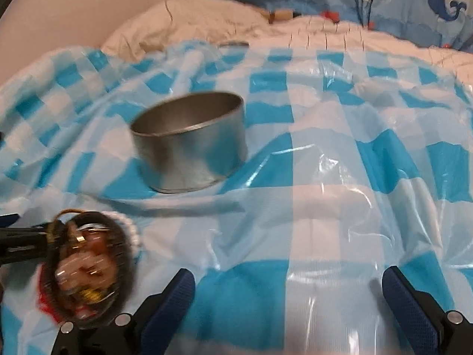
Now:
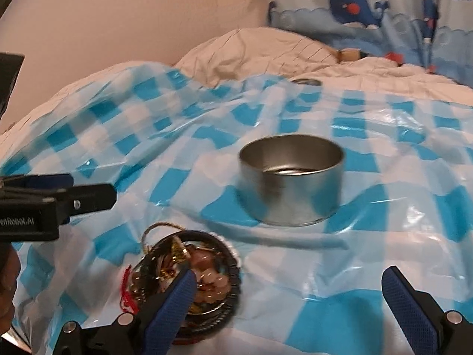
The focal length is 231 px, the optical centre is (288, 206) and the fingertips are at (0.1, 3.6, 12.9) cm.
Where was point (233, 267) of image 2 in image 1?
[119, 245]
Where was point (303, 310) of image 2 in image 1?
[199, 288]
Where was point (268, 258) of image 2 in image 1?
[164, 232]
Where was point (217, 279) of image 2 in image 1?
[109, 261]
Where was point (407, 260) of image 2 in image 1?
[321, 219]
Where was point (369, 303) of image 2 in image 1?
[269, 275]
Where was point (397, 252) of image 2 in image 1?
[308, 210]
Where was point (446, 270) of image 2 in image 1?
[374, 227]
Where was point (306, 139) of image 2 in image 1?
[206, 96]
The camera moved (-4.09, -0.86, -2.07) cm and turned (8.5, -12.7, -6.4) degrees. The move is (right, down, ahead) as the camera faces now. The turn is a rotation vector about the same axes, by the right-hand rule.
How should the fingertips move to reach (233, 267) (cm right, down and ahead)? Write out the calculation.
Same point in image 1: (119, 245)
Lens distortion: too large to triangulate
Depth ≈ 15.0 cm
Right of the camera ≈ -3.7 cm
Down from the camera ≈ 4.1 cm
From the fingertips = (right, down, depth) - fingertips = (-3.7, 4.1, 15.0) - (0.1, 3.6, 12.9) = (-3.8, 0.5, 2.1) cm
Is that point where the fingertips would close? no
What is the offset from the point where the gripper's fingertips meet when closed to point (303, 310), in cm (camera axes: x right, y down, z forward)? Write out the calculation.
Same point in image 1: (199, 288)
Lens distortion: too large to triangulate
Depth ≈ 13.8 cm
Right of the camera ≈ 1.0 cm
Down from the camera ≈ 6.7 cm
From the fingertips = (right, down, depth) - fingertips = (1.0, 6.7, 13.8) - (0.1, 3.6, 12.9) = (0.9, 3.1, 0.9) cm
Is that point where the fingertips would close? no
